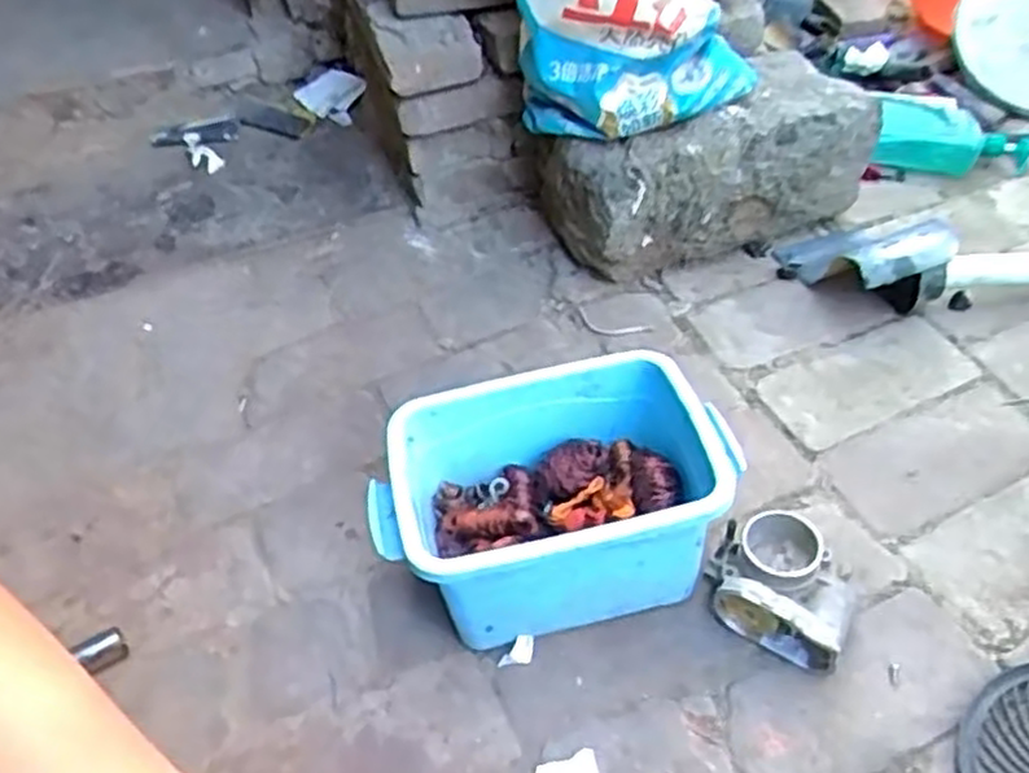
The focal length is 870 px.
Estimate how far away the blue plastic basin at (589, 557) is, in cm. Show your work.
Endpoints: (372, 543), (742, 453)
Physical size ≈ 33.4 cm
Size in the image = √((742 - 372)² + (543 - 453)²) = 381 px
Depth = focal length × physical size / size in the image = 870 × 33.4 / 381 = 76.3 cm
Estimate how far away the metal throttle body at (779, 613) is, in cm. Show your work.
Endpoints: (709, 562), (845, 636)
Physical size ≈ 13.3 cm
Size in the image = √((845 - 709)² + (636 - 562)²) = 155 px
Depth = focal length × physical size / size in the image = 870 × 13.3 / 155 = 74.7 cm
